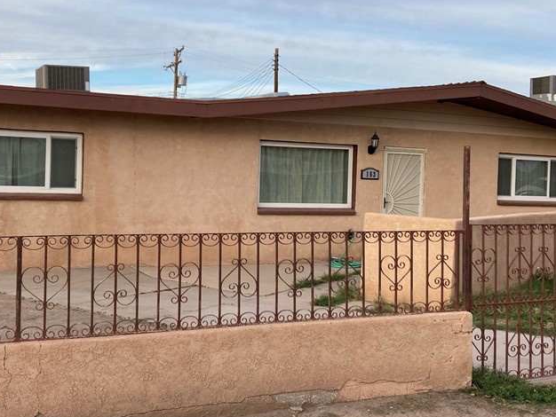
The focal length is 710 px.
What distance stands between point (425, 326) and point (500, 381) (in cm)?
86

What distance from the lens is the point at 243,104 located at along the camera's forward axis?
10.5 m

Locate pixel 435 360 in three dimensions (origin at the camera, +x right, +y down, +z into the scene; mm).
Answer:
(1191, 1153, 5492)

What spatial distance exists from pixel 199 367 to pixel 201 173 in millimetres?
6540

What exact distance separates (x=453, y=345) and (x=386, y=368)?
1.98 feet

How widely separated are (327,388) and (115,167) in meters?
6.18

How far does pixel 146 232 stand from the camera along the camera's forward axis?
10.7 meters

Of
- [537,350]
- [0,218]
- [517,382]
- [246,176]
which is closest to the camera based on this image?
[517,382]

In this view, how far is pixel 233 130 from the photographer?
11.2m

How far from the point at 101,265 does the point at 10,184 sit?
67.4 inches

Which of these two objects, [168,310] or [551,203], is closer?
[168,310]

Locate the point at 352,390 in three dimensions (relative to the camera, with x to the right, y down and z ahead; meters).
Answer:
(0.53, 1.32, 5.21)

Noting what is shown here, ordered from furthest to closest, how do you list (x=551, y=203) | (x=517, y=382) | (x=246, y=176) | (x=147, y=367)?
(x=551, y=203)
(x=246, y=176)
(x=517, y=382)
(x=147, y=367)

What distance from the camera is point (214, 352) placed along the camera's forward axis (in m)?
4.72

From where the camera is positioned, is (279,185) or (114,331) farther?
(279,185)

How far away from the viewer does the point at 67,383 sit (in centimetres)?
432

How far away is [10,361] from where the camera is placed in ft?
13.7

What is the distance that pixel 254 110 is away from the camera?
10643mm

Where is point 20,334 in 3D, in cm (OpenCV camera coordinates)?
(-158, 77, 432)

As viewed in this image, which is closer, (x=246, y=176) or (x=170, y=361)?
(x=170, y=361)

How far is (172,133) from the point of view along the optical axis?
35.2ft

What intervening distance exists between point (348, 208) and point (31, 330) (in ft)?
24.0

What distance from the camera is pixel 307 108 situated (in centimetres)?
1108
